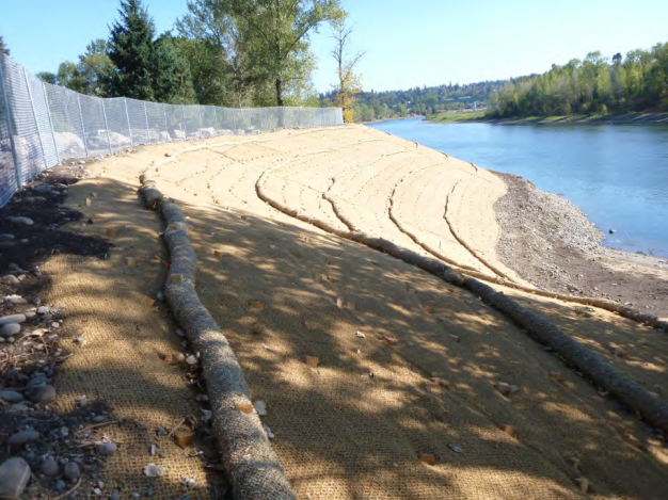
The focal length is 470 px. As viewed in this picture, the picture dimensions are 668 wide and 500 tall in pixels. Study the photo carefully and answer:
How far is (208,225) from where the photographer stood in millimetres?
6898

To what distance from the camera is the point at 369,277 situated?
21.7ft

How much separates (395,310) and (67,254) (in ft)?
11.9

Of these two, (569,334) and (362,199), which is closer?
(569,334)

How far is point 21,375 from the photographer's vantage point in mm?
3016

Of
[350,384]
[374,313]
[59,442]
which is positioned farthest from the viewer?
[374,313]

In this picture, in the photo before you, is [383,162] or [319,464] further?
[383,162]

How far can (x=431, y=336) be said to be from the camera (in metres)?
5.34

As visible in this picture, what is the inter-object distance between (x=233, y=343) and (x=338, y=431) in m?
1.22

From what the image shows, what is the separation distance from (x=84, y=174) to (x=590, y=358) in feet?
31.6

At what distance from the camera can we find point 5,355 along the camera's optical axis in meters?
3.20

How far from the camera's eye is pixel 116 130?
16578mm

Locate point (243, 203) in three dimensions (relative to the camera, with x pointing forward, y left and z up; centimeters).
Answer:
(1249, 238, 124)

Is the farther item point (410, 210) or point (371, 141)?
point (371, 141)

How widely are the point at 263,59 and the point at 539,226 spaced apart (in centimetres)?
2693

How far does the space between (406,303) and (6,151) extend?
6.40 m

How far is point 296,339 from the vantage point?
14.1ft

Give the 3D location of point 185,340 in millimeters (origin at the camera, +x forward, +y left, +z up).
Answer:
(3803, 1195, -728)

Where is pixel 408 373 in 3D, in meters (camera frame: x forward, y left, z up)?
(4.33, -0.68, -1.13)

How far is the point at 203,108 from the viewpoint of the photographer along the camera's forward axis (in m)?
24.5

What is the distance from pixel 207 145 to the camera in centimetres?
2053

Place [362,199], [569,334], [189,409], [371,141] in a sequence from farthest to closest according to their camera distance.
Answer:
[371,141] > [362,199] > [569,334] > [189,409]

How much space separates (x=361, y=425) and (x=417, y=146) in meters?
38.2
